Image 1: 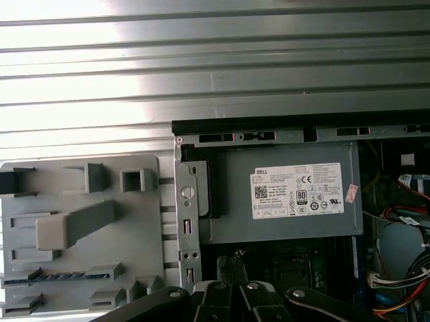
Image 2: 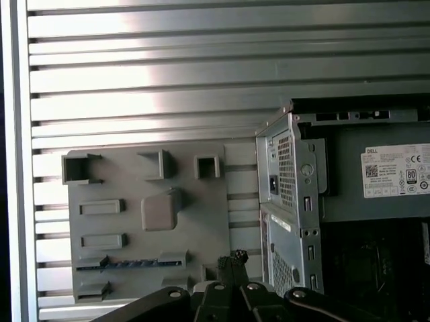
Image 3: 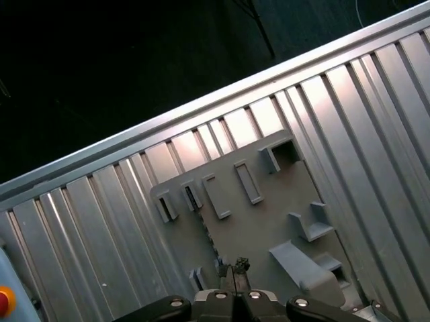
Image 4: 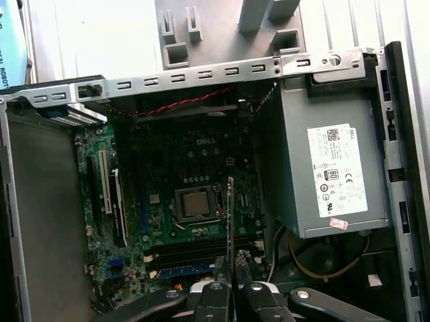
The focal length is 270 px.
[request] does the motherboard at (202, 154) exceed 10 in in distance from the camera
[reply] Yes.
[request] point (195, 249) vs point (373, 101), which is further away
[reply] Point (195, 249).
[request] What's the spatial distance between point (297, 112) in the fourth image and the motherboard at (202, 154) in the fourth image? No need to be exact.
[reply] 7 in.
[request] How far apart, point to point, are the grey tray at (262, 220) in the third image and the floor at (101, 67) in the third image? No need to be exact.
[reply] 46 in.
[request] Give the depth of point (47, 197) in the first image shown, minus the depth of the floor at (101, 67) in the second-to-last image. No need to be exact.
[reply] -34 in.
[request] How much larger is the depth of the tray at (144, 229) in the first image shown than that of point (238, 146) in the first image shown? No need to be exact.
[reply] 6 in.
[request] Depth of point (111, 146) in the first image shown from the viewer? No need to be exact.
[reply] 15 in.
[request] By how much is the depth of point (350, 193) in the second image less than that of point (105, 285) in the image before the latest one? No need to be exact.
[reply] 5 in.
